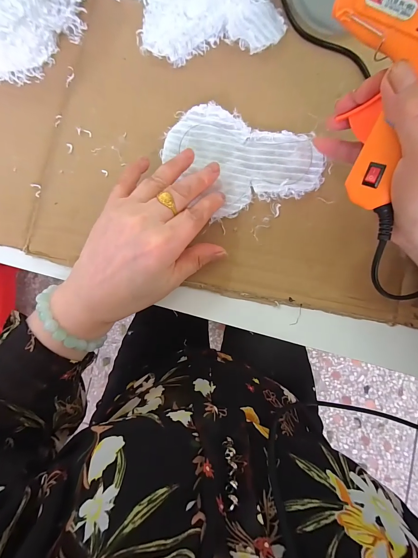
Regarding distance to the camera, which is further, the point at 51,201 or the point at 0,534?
the point at 51,201

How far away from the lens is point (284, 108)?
26.5 cm

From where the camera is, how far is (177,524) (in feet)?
0.506

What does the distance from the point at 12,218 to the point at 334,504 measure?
0.358 metres

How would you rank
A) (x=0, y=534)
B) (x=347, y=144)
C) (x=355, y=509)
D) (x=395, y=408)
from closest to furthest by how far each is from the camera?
(x=0, y=534) < (x=355, y=509) < (x=347, y=144) < (x=395, y=408)

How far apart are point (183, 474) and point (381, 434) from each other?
1.049 metres

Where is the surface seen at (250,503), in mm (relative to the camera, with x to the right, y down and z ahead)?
(28, 149, 181)

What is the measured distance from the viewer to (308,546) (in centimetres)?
16.5

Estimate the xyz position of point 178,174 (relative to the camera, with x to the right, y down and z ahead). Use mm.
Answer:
(-26, -87, 228)

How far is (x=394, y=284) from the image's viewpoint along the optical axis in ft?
0.779

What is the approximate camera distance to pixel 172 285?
0.719 ft

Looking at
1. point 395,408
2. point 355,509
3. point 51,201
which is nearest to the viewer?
point 355,509

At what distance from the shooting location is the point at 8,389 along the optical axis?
0.733ft

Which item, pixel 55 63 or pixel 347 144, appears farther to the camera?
pixel 55 63

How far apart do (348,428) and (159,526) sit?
3.326ft

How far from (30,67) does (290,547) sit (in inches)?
18.10

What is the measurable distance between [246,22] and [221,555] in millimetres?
417

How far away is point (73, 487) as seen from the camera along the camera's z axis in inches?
6.86

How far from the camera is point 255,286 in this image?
245mm

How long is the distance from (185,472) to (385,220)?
22.3 centimetres

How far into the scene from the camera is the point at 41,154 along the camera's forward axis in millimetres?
277

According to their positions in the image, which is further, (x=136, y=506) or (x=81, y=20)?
(x=81, y=20)

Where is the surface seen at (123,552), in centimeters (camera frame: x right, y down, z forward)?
(-4.3, 13.7, 13.6)
